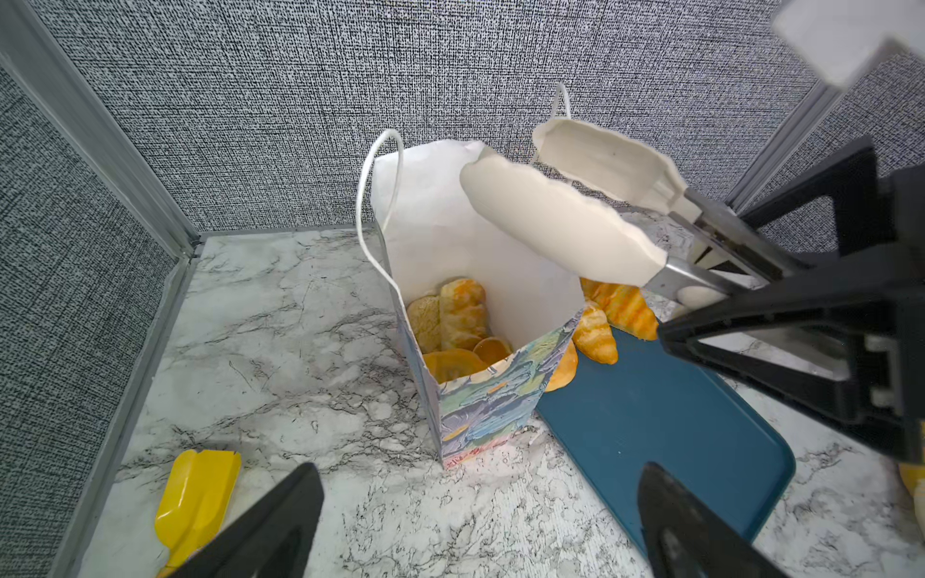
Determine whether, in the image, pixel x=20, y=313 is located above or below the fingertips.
In the image, pixel x=20, y=313 is above the fingertips.
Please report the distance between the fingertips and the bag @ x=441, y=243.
I'd put it at 13.3 inches.
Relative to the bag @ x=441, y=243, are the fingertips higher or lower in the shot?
The fingertips are lower in the shot.
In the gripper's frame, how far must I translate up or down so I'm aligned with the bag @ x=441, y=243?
It's 1.6 inches down.
